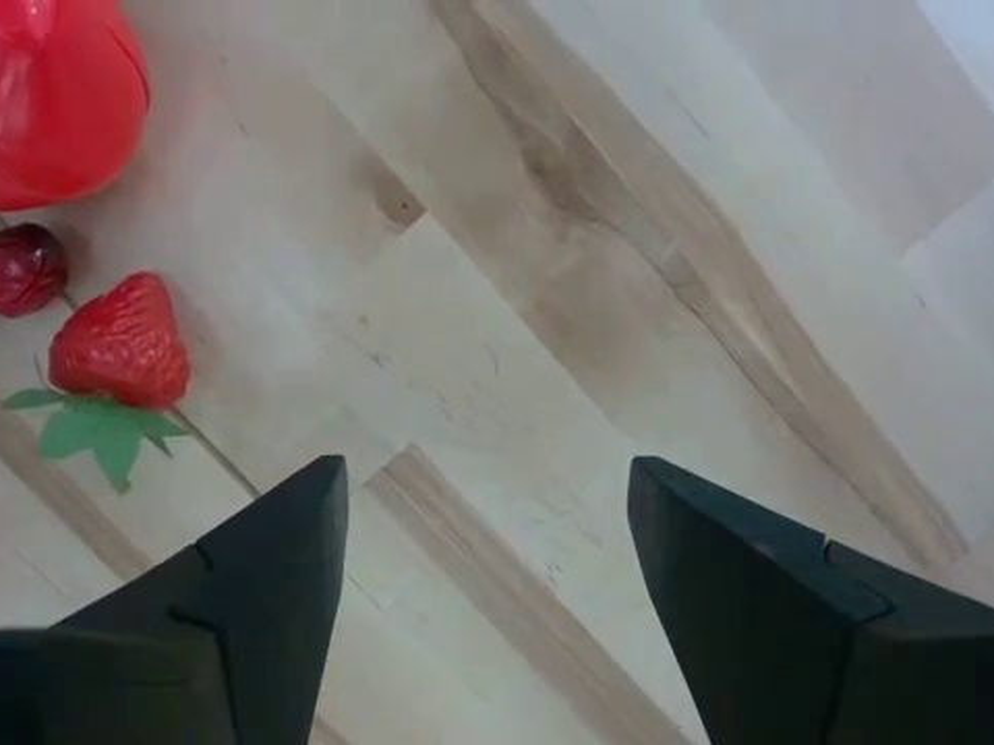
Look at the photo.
1. gap between jaw tips and the strawberry?
(A) 3.9 inches
(B) 7.6 inches
(C) 1.9 inches
A
2. Measure the gap from the fingertips to the cherry.
(A) 1.8 inches
(B) 5.1 inches
(C) 3.0 inches
B
